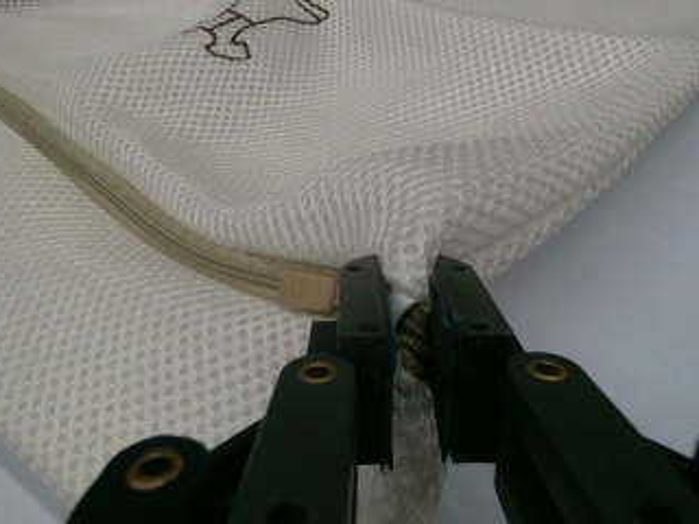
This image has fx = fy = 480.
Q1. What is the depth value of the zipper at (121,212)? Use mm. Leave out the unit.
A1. 185

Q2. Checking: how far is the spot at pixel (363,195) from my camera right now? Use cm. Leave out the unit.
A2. 14

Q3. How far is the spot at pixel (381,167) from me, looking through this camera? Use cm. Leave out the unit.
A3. 14

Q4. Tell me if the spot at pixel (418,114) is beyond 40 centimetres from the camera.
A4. no

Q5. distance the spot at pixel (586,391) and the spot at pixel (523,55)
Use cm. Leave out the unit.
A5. 19

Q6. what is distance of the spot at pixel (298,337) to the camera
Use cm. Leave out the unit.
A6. 13

